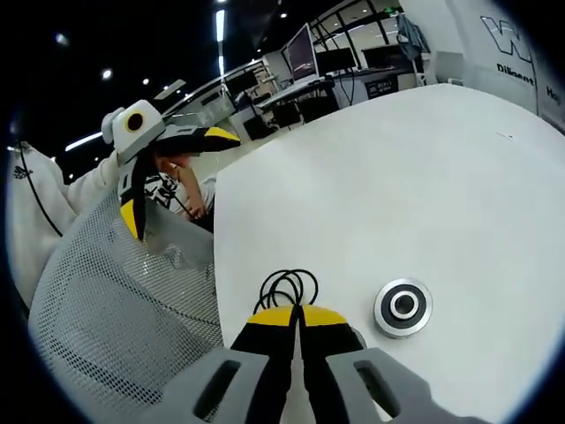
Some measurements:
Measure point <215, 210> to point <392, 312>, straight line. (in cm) 32.4 centimetres
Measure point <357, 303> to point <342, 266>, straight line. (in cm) 3.8 centimetres
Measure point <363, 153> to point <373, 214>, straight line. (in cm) 14.3 centimetres
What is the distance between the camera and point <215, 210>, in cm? 33.5 centimetres
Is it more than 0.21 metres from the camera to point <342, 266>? no
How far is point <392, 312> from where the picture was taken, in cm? 9.5 centimetres
